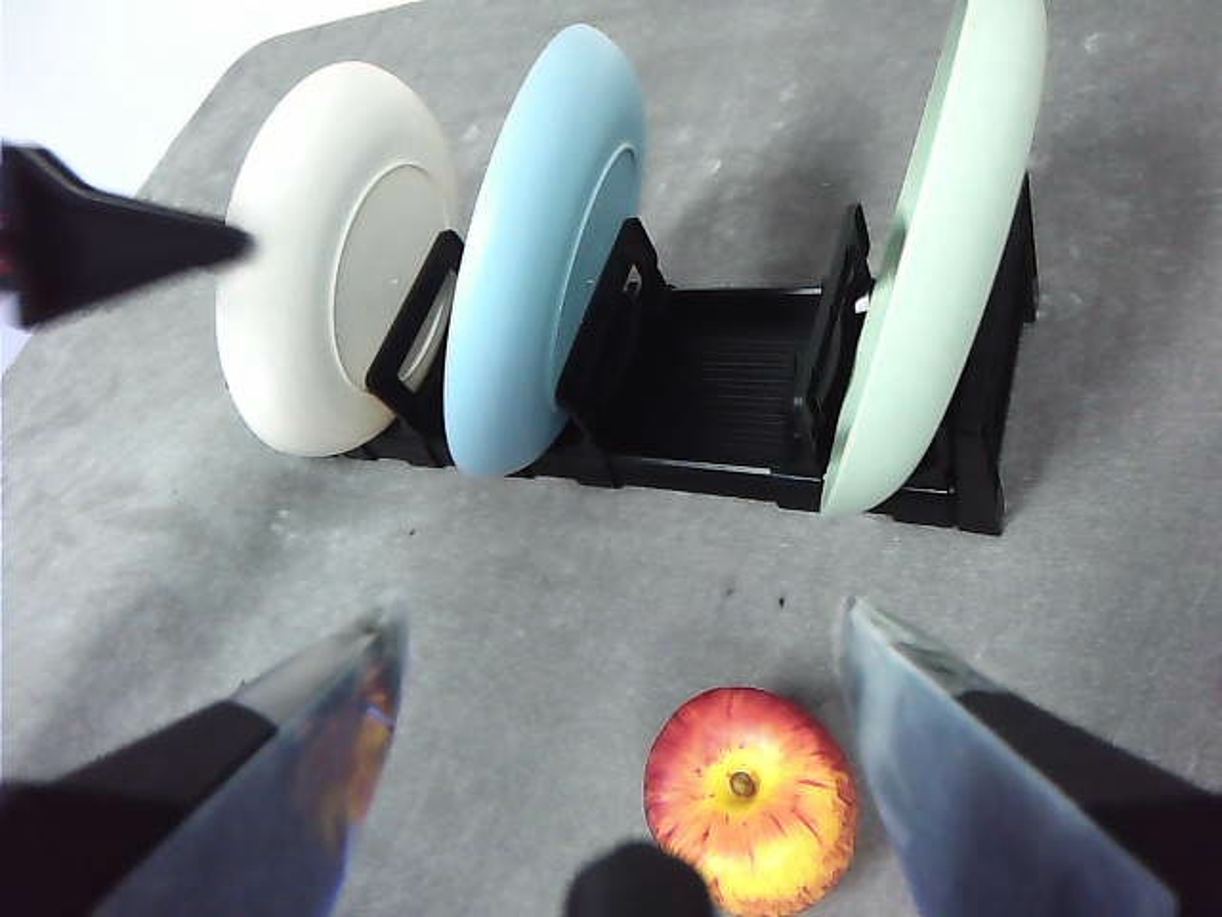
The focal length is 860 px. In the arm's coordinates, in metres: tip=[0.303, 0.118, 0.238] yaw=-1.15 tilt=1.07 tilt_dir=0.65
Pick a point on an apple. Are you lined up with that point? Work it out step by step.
Apple: pixel (749, 782)
Going straight down, the gripper lands at: (835, 874)
Error right in the picture ~ -0.020 m
Error up in the picture ~ 0.026 m
Picture right, in the arm's axes = (cos(yaw), sin(yaw)) = (cos(-1.15), sin(-1.15)) = (0.408, -0.913)
Picture up, in the arm's axes = (-sin(yaw), cos(yaw)) = (0.913, 0.408)
Move = error right * picture right + error up * picture up = -0.020 * (0.408, -0.913) + 0.026 * (0.913, 0.408) = (0.016, 0.029) m
Target = tip + move = (0.303, 0.118) + (0.016, 0.029) = (0.319, 0.147) m
Length of the move = sqrt(0.016**2 + 0.029**2) = 0.033 m
Lined up (within 0.02 m)? 0.033 >= 0.02, so no
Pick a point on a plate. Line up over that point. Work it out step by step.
Plate: pixel (346, 190)
Going straight down, the gripper lands at: (835, 874)
Error right in the picture ~ -0.169 m
Error up in the picture ~ 0.285 m
Picture right, in the arm's axes = (cos(yaw), sin(yaw)) = (cos(-1.15), sin(-1.15)) = (0.408, -0.913)
Picture up, in the arm's axes = (-sin(yaw), cos(yaw)) = (0.913, 0.408)
Move = error right * picture right + error up * picture up = -0.169 * (0.408, -0.913) + 0.285 * (0.913, 0.408) = (0.191, 0.271) m
Target = tip + move = (0.303, 0.118) + (0.191, 0.271) = (0.494, 0.389) m
Length of the move = sqrt(0.191**2 + 0.271**2) = 0.332 m
Already lined up (within 0.02 m)? 0.332 >= 0.02, so no
